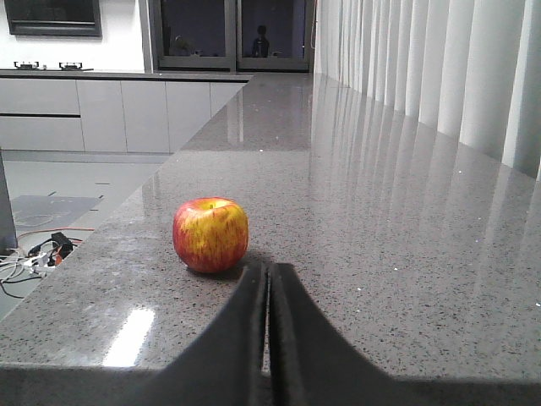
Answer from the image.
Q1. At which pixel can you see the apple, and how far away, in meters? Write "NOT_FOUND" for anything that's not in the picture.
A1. 210,233, 0.375 m

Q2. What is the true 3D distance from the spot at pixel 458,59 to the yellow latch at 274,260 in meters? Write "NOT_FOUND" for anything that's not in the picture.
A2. NOT_FOUND

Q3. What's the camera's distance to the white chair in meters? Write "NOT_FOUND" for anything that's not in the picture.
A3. NOT_FOUND

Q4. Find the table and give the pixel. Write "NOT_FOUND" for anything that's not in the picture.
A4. 380,254

